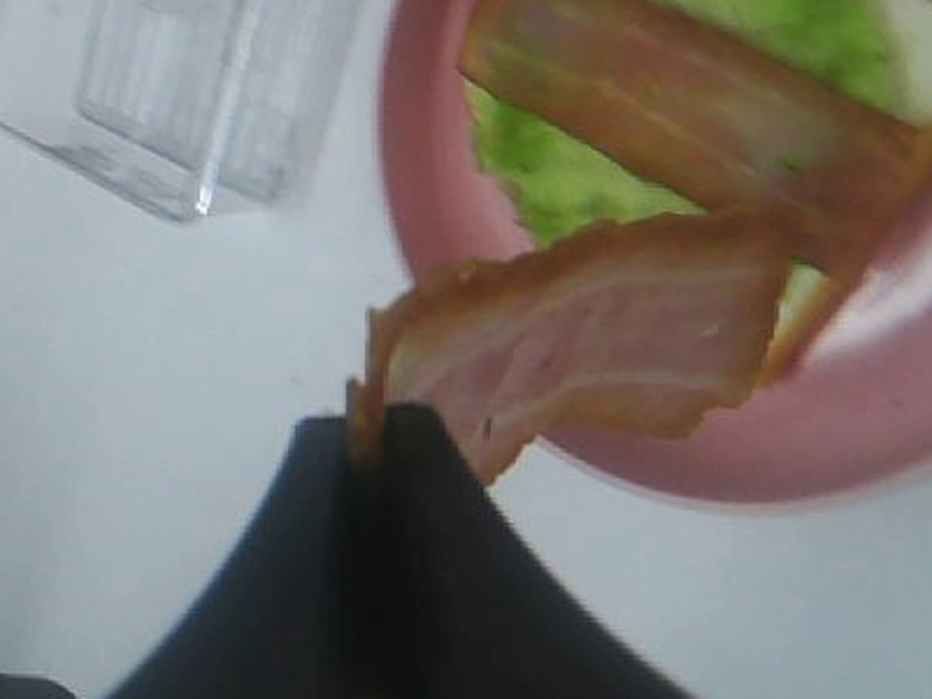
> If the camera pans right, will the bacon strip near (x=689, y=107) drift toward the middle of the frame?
Yes
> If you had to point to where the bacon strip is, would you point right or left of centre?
Right
